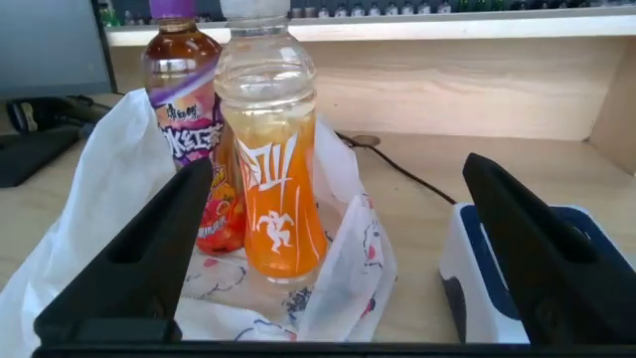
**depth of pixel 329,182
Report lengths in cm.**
Approximately 32.4 cm

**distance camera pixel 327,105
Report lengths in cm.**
Approximately 54.8 cm

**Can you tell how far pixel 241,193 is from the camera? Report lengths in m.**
Approximately 0.301 m

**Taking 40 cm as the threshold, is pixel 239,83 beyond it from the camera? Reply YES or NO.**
NO

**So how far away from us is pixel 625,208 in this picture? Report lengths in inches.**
Approximately 13.6 in

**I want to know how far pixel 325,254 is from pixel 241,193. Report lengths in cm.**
Approximately 9.5 cm

